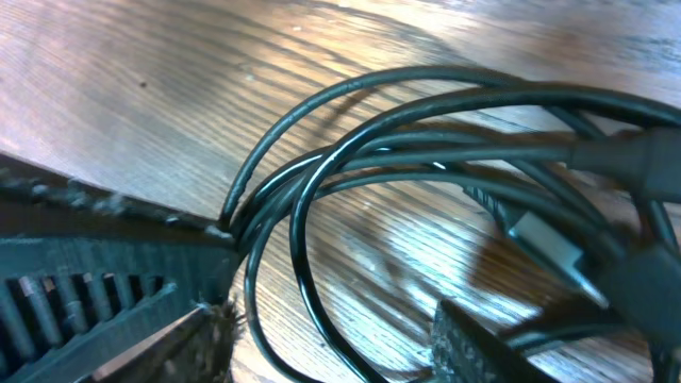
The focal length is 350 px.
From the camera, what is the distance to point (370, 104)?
0.110 metres

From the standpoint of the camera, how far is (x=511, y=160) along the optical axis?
85 mm

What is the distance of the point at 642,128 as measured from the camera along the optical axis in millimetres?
75

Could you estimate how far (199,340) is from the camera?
70 millimetres

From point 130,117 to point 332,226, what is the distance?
0.140 m

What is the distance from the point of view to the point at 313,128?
0.407 ft

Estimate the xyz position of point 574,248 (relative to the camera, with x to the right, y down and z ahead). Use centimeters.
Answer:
(5.7, 1.4, 8.3)

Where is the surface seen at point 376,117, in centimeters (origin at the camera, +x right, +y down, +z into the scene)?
(1.1, -2.1, 9.8)

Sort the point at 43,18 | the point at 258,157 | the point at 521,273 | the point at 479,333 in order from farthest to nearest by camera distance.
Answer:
the point at 43,18 → the point at 258,157 → the point at 521,273 → the point at 479,333

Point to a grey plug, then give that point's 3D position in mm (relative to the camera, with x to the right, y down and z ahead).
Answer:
(545, 247), at (52, 14, 86)

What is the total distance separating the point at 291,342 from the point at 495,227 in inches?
4.24

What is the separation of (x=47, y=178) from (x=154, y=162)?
116mm

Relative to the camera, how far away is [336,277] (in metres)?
0.134

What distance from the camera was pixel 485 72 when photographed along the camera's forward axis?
0.291ft

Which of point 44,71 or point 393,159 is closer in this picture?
point 393,159

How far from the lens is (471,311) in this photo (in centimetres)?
10.7

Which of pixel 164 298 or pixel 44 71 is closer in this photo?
pixel 164 298

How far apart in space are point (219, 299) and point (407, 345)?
0.232 ft
